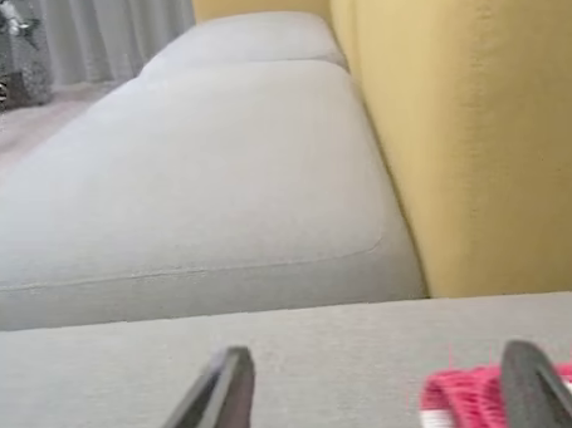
Question: I want to know how far the surface at [375, 190] is from the camera. (in cm)
Answer: 75.8

Question: What's the distance to the surface at [253, 249] from the camera position? (in cm)
Answer: 63.1

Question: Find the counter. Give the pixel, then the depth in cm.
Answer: no counter in view

